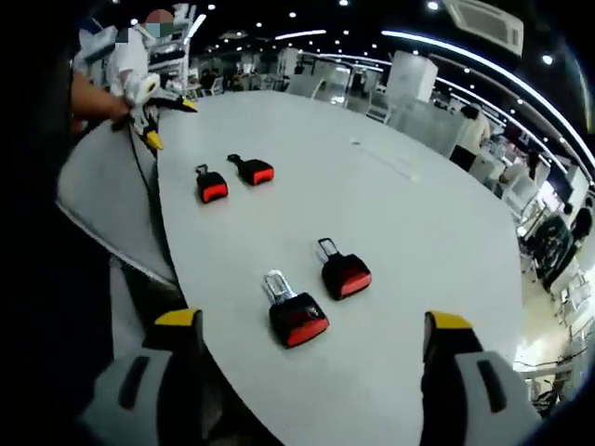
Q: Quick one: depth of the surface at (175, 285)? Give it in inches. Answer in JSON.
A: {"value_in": 8.3}
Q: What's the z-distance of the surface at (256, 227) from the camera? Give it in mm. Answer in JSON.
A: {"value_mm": 301}
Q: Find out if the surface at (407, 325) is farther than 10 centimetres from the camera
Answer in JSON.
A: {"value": true}
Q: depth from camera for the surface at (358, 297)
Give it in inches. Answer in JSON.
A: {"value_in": 9.4}
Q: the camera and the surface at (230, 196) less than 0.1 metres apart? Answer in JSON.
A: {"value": false}
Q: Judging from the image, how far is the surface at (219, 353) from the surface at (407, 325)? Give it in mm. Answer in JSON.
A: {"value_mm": 234}
